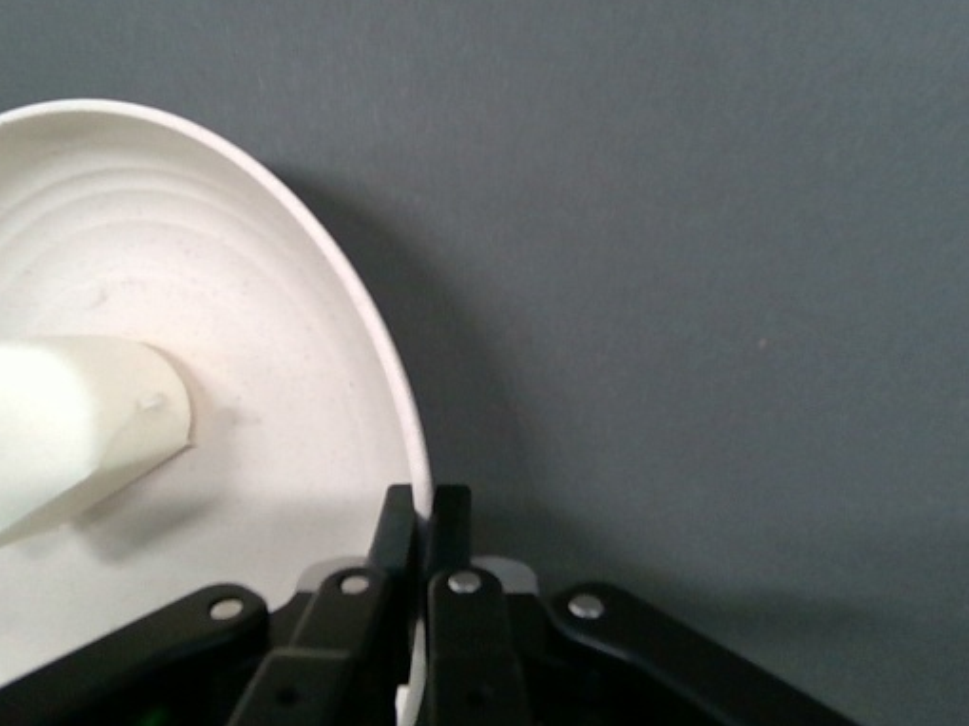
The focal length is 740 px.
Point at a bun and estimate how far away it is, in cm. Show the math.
Pixel: (40, 439)
Opposite edges: (7, 340), (76, 515)
Apparent size = √((76 - 7)² + (515 - 340)²) = 188 px
True size ≈ 4.4 cm
Depth = focal length × true size / apparent size = 740 × 4.4 / 188 = 17.3 cm
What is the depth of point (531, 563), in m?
0.174
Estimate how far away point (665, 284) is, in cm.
16.9
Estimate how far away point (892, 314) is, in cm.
15.6
